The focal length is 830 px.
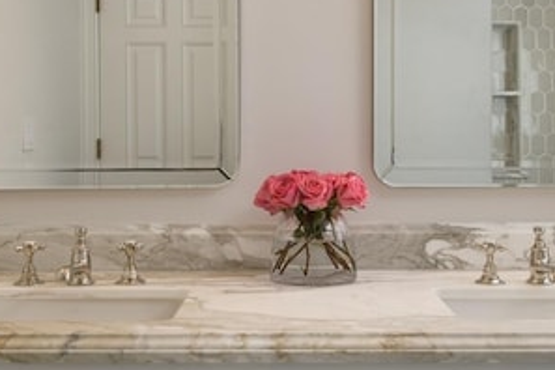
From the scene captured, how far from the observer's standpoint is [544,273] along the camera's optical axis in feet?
5.45

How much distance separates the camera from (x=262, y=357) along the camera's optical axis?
1.27 metres

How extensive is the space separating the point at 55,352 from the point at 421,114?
0.92 meters

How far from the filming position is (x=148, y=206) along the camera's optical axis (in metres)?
1.86

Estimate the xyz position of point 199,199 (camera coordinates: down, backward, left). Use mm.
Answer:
(29, -1851, 172)

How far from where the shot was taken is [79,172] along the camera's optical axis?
6.02 ft

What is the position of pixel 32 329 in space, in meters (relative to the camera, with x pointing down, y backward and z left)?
(0.22, -1.33, 0.37)

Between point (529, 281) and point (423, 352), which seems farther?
point (529, 281)

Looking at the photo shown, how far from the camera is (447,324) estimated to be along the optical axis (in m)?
1.31

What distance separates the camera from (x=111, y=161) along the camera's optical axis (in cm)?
183

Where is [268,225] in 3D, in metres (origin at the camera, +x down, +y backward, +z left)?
(0.09, -1.83, 0.02)

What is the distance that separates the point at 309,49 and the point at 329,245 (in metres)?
0.44

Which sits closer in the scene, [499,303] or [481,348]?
[481,348]

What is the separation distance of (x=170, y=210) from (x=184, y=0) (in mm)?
460

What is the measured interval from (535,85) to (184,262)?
0.86m

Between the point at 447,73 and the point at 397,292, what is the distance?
51cm

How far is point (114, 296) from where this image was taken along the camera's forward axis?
167cm

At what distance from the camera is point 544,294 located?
1626mm

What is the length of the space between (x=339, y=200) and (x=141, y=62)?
1.75 feet

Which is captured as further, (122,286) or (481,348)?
(122,286)

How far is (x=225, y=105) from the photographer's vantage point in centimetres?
181
